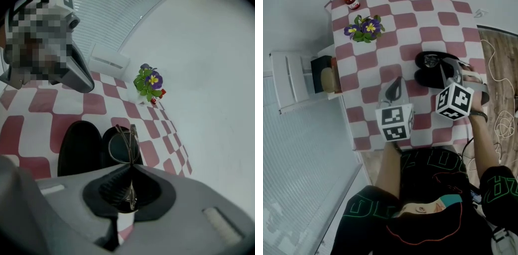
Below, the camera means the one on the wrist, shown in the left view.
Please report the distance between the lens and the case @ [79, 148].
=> About 125mm from the camera.
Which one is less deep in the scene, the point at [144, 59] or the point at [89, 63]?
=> The closer one is the point at [89, 63].
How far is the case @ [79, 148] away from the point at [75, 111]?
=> Roughly 92mm.
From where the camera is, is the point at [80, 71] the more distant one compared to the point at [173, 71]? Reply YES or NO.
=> NO
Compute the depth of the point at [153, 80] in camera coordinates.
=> 204mm from the camera.
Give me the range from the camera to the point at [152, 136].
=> That's 270mm.
